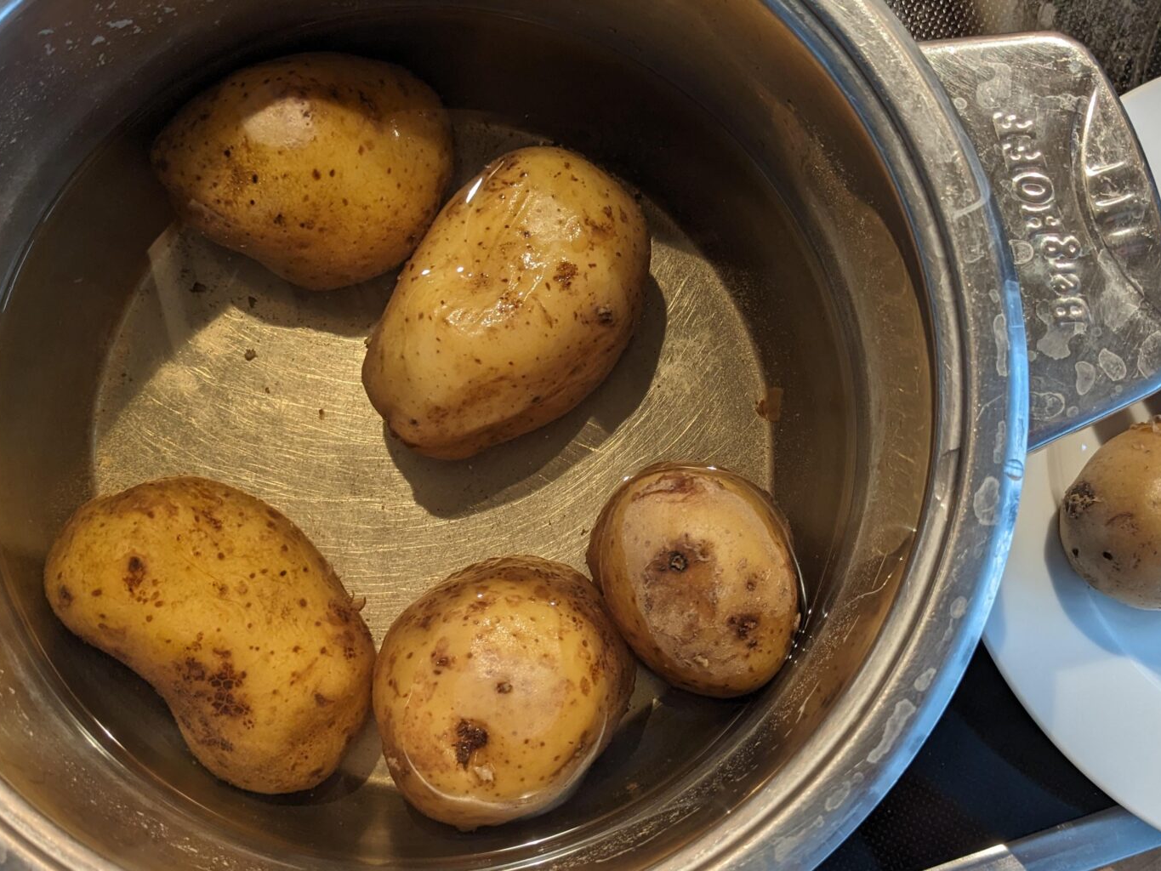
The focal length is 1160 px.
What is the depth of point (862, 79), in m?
0.23
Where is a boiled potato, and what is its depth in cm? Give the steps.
Position in the image: (221, 624)
Edge pixels: (90, 500), (345, 746)
Span in the image = sqrt((345 - 90)^2 + (746 - 500)^2) = 354 px
True span ≈ 8.2 cm
Depth = focal length * true span / span in the image = 1160 * 8.2 / 354 = 26.9 cm
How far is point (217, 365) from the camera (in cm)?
32.5
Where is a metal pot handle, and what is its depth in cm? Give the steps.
Position in the image: (1070, 223)
Edge pixels: (1015, 37), (1123, 406)
Span in the image = sqrt((1123 - 1015)^2 + (406 - 37)^2) = 384 px
True span ≈ 8.0 cm
Depth = focal length * true span / span in the image = 1160 * 8.0 / 384 = 24.2 cm
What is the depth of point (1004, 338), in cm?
22.0
